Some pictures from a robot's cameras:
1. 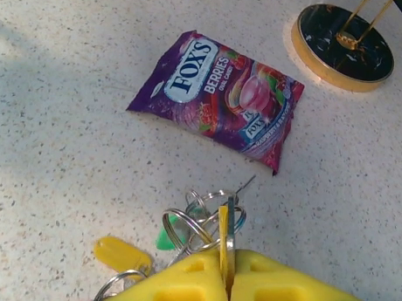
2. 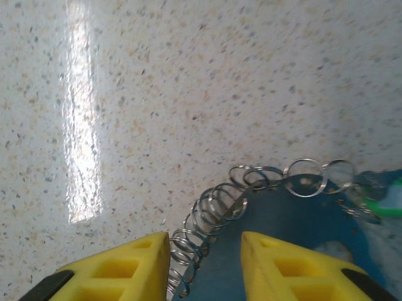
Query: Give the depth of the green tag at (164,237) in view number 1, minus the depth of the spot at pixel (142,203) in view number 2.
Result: 5.9 in
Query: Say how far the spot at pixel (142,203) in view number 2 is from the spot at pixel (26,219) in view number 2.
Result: approx. 2.8 in
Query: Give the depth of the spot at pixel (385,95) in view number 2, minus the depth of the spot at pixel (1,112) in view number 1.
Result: -6.7 in
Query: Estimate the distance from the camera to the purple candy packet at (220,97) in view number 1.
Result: approx. 13.7 in
